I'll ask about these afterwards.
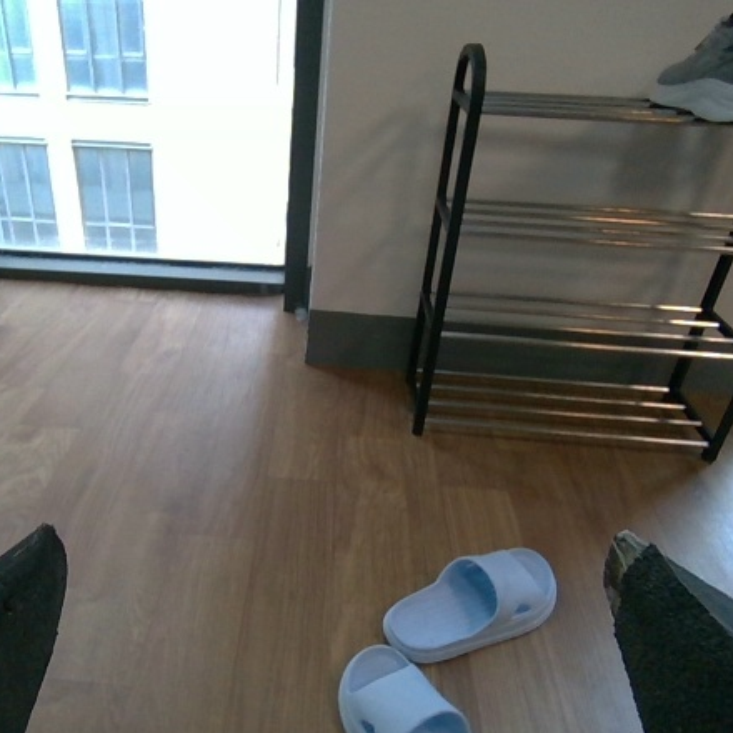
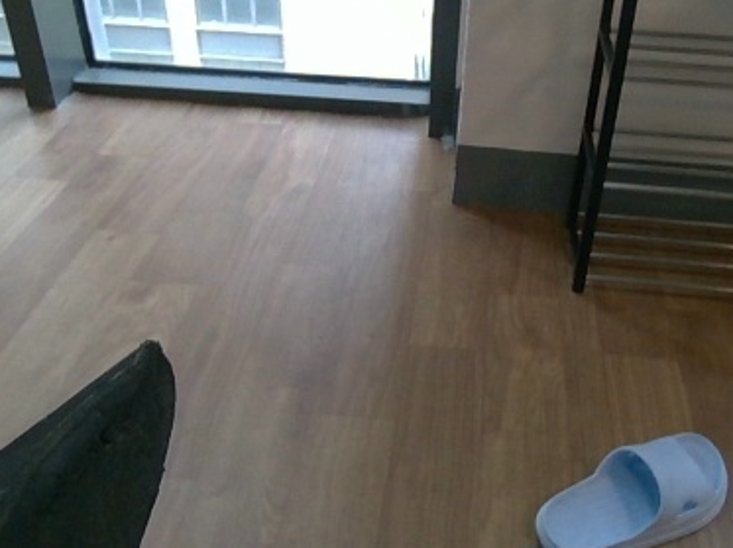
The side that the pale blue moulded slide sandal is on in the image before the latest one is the right.
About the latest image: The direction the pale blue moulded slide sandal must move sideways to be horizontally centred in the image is left.
